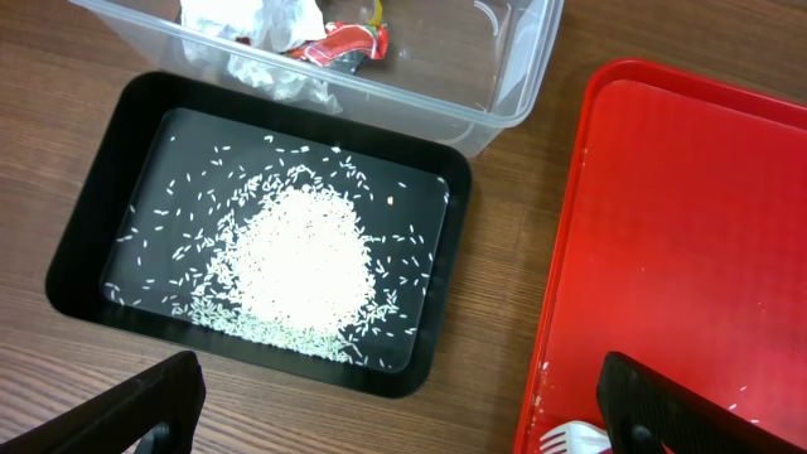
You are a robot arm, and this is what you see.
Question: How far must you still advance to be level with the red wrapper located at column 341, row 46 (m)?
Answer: 0.306 metres

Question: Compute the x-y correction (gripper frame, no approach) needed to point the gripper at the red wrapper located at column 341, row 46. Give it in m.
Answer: 0.053 metres to the left, 0.059 metres up

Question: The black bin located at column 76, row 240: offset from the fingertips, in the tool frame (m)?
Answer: 0.241 metres to the left, 0.067 metres down, 0.192 metres forward

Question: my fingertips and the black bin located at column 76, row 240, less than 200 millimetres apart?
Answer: nope

